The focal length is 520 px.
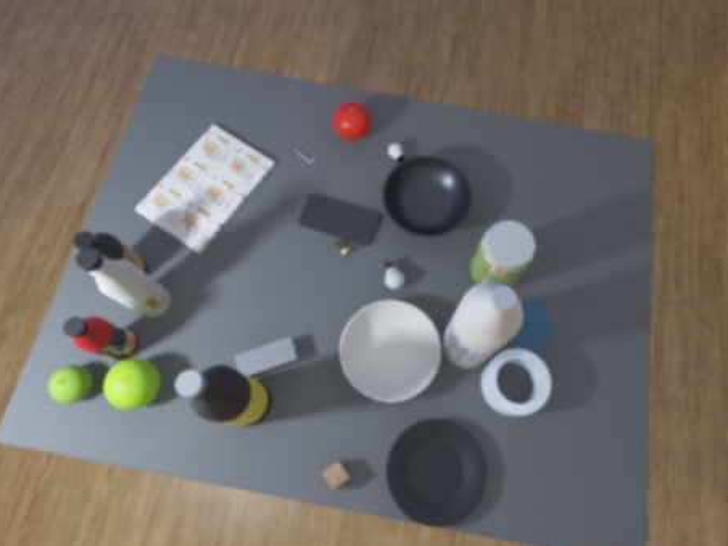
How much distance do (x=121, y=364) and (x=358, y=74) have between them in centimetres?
163.3

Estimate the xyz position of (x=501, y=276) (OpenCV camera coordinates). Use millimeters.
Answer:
(235, 4, 874)

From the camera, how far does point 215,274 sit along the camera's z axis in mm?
1000

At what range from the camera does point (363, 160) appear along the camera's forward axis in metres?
1.065

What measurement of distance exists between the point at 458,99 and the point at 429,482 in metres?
1.646

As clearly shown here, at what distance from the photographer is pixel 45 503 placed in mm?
1690

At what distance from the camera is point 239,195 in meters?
1.037

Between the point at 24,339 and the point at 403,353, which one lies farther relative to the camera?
the point at 24,339

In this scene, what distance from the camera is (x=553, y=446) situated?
2.889 ft

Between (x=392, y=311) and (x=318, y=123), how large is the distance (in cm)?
43.7

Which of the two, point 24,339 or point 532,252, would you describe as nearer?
point 532,252

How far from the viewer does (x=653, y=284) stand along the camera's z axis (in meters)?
1.827

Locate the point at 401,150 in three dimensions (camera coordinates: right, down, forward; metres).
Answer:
(0.078, -0.249, 1.049)

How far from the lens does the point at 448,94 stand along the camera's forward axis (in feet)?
6.911

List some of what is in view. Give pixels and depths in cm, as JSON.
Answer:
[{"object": "bottle", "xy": [126, 282], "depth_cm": 83.8}, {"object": "phone", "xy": [339, 219], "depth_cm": 101.7}, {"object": "coaster", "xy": [533, 327], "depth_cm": 94.1}]

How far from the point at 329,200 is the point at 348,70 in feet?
4.356

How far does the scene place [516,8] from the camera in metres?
2.236
